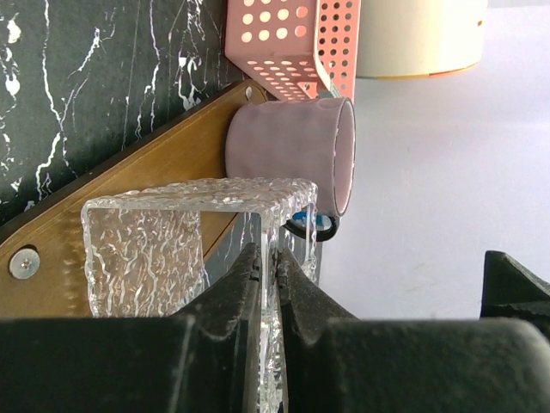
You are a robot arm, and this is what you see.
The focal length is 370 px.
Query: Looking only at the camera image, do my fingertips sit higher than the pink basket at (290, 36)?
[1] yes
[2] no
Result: [2] no
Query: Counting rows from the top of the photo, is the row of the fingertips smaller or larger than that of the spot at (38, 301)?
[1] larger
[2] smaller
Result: [2] smaller
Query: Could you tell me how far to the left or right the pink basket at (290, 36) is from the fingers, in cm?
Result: Right by 1.5 cm.
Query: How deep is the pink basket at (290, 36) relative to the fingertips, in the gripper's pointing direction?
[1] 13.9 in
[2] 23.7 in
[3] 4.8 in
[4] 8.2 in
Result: [4] 8.2 in
